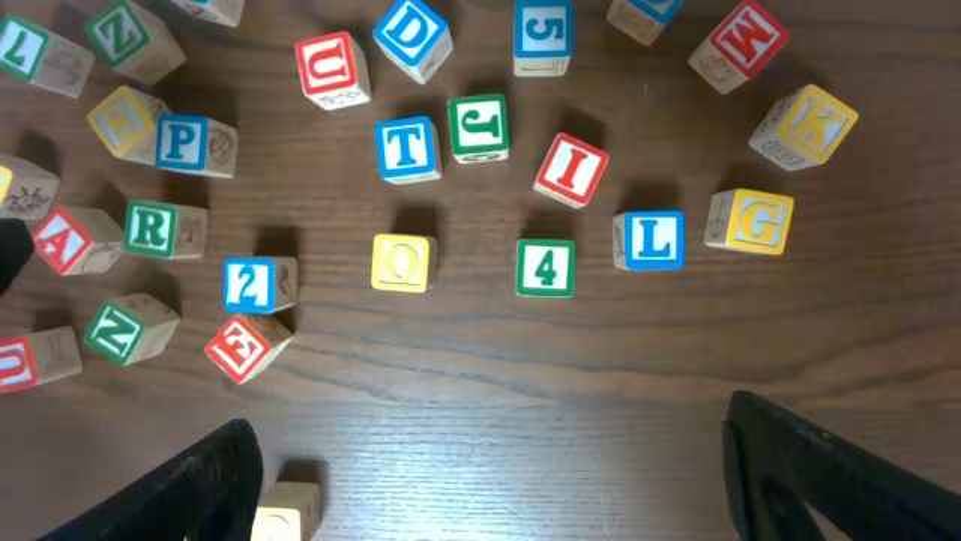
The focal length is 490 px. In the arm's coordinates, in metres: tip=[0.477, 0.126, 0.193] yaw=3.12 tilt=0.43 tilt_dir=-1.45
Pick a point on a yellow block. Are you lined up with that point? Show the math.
Yellow block: pixel (401, 269)
Where the gripper would land: (498, 324)
Error right in the picture ≈ -0.053 m
Error up in the picture ≈ 0.033 m
Picture right, in the arm's axes = (cos(yaw), sin(yaw)) = (cos(3.12), sin(3.12)) = (-1.000, 0.022)
Picture up, in the arm's axes = (-sin(yaw), cos(yaw)) = (-0.022, -1.000)
Move = error right × picture right + error up × picture up = -0.053 × (-1.000, 0.022) + 0.033 × (-0.022, -1.000) = (0.052, -0.034) m
Target = tip + move = (0.477, 0.126) + (0.052, -0.034) = (0.529, 0.092) m
Length of the move = √(0.052² + (-0.034)²) = 0.062 m
Lined up (within 0.02 m)? 0.062 ≥ 0.02, so no
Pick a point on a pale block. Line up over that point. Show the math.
Pale block: pixel (27, 182)
Where the gripper would land: (498, 324)
Error right in the picture ≈ -0.280 m
Error up in the picture ≈ 0.083 m
Picture right, in the arm's axes = (cos(yaw), sin(yaw)) = (cos(3.12), sin(3.12)) = (-1.000, 0.022)
Picture up, in the arm's axes = (-sin(yaw), cos(yaw)) = (-0.022, -1.000)
Move = error right × picture right + error up × picture up = -0.280 × (-1.000, 0.022) + 0.083 × (-0.022, -1.000) = (0.278, -0.089) m
Target = tip + move = (0.477, 0.126) + (0.278, -0.089) = (0.755, 0.037) m
Length of the move = √(0.278² + (-0.089)²) = 0.292 m
Lined up to begin with (within 0.02 m)? 0.292 ≥ 0.02, so no
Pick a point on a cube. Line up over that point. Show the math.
Cube: pixel (748, 218)
Where the gripper would land: (498, 324)
Error right in the picture ≈ 0.130 m
Error up in the picture ≈ 0.061 m
Picture right, in the arm's axes = (cos(yaw), sin(yaw)) = (cos(3.12), sin(3.12)) = (-1.000, 0.022)
Picture up, in the arm's axes = (-sin(yaw), cos(yaw)) = (-0.022, -1.000)
Move = error right × picture right + error up × picture up = 0.130 × (-1.000, 0.022) + 0.061 × (-0.022, -1.000) = (-0.131, -0.058) m
Target = tip + move = (0.477, 0.126) + (-0.131, -0.058) = (0.346, 0.068) m
Length of the move = √((-0.131)² + (-0.058)²) = 0.143 m
Lined up to begin with (within 0.02 m)? 0.143 ≥ 0.02, so no
